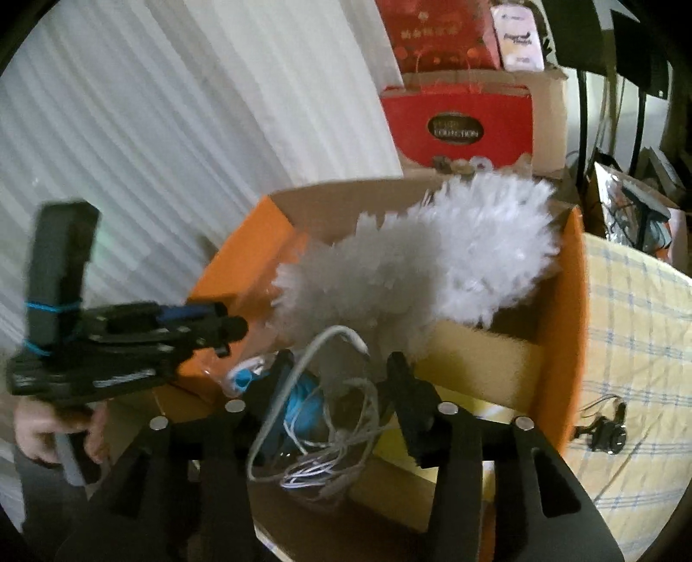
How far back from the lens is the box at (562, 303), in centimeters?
The depth is 11.8 cm.
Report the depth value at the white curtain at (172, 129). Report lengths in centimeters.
The depth is 24.6 cm.
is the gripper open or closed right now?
it's open, with a gap between its two fingers.
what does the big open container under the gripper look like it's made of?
it looks like it's made of cardboard.
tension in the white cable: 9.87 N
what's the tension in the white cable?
9.87 N
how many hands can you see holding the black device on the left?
just one
